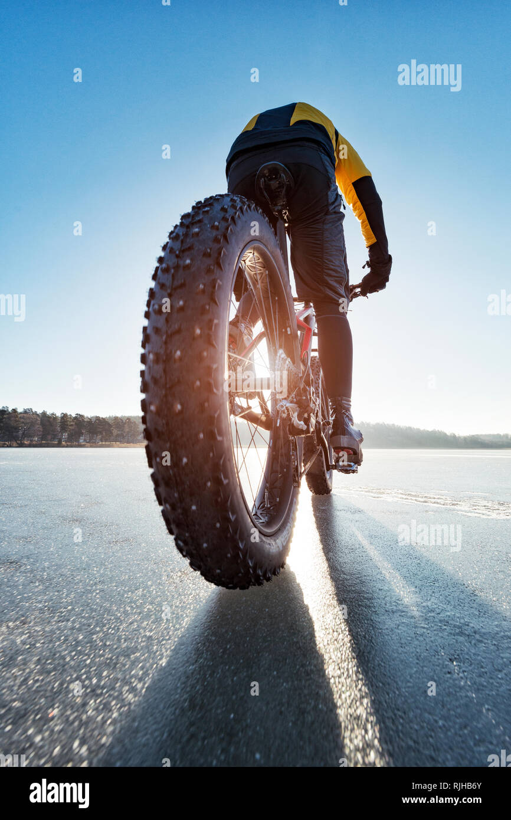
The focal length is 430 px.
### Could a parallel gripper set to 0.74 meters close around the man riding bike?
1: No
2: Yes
2

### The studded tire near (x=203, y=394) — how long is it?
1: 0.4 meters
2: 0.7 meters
2

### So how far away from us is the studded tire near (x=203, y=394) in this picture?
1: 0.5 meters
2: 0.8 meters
2

